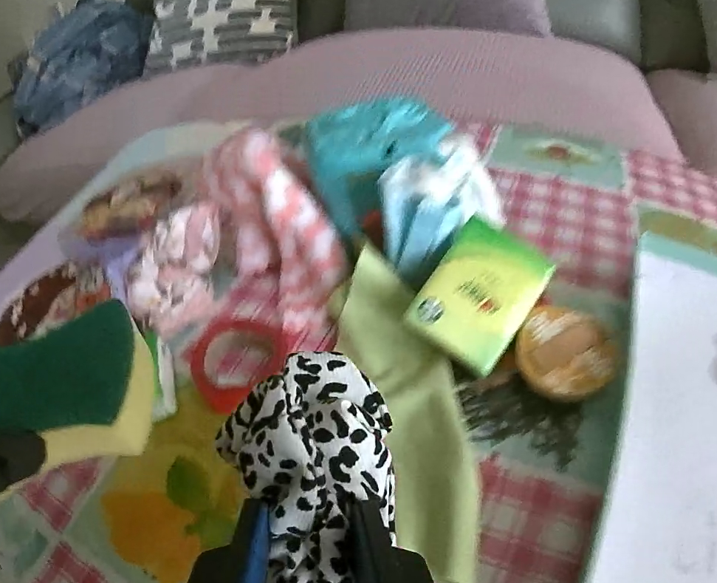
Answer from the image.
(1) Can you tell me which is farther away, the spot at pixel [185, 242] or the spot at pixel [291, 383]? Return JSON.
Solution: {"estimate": "spot at pixel [185, 242]"}
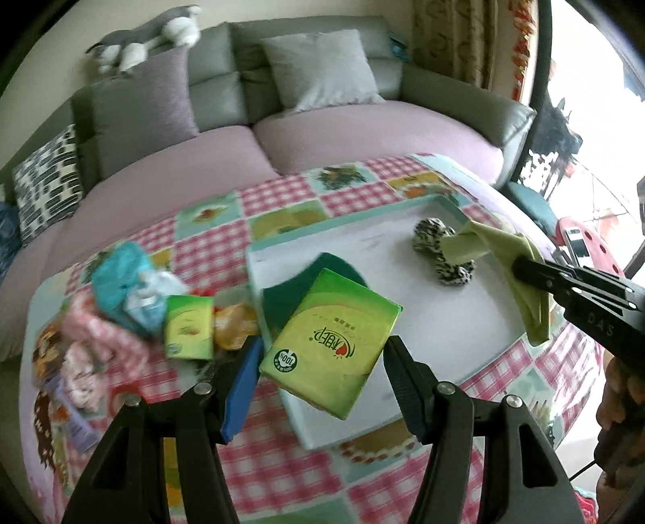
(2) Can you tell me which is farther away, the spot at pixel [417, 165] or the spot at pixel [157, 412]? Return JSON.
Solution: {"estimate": "spot at pixel [417, 165]"}
